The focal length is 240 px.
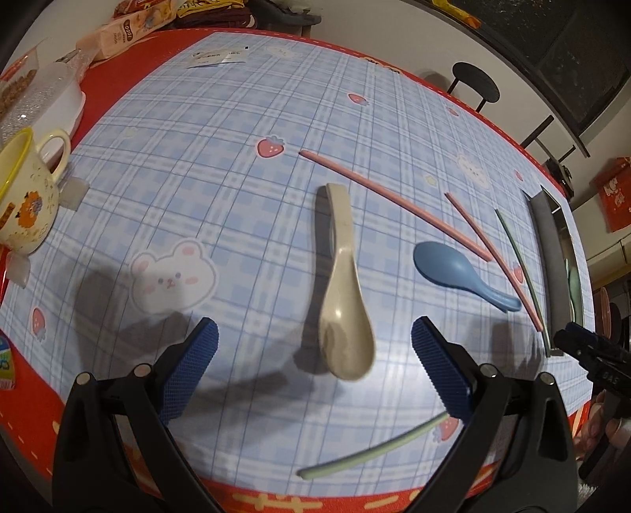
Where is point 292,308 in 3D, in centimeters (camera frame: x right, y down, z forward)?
(-1.5, 3.6, 15.7)

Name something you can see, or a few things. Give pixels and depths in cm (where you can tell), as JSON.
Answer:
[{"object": "cream spoon", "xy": [343, 284], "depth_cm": 15.7}, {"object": "yellow-rimmed mug", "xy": [23, 197]}, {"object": "blue spoon", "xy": [453, 268], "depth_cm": 18.2}, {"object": "green chopstick", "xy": [524, 268], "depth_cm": 23.1}]

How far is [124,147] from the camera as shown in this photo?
0.565 ft

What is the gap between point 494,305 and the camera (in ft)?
0.650

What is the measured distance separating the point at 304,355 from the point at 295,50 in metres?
0.446

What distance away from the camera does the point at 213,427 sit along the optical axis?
11.4 cm

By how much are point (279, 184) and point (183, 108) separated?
158mm

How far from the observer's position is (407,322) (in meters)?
0.171

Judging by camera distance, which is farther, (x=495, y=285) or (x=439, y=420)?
(x=495, y=285)

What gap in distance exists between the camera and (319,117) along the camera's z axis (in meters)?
0.239

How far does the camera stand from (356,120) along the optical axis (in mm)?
251

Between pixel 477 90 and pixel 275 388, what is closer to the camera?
pixel 275 388

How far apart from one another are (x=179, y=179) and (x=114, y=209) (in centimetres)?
6.5

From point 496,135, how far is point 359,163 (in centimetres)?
43.5

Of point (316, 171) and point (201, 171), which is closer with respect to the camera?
point (201, 171)

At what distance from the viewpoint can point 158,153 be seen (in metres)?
0.178

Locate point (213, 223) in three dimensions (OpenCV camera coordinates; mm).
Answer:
(-75, -22, 166)

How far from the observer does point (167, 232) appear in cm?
15.5
